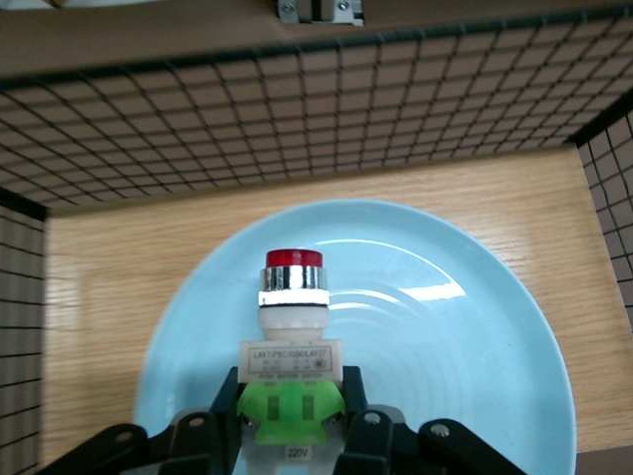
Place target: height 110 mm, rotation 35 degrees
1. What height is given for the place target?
The height given for the place target is 110 mm.
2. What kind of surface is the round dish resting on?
A light wood-grain surface
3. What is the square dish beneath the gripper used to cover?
The dish is round, not square.
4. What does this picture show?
A black gripper holds a red-topped push button with a green and white body above a light blue plate, with black wire mesh around it.
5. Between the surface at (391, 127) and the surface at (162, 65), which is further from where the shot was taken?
the surface at (391, 127)
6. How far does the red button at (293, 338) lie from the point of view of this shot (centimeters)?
14.3 centimetres
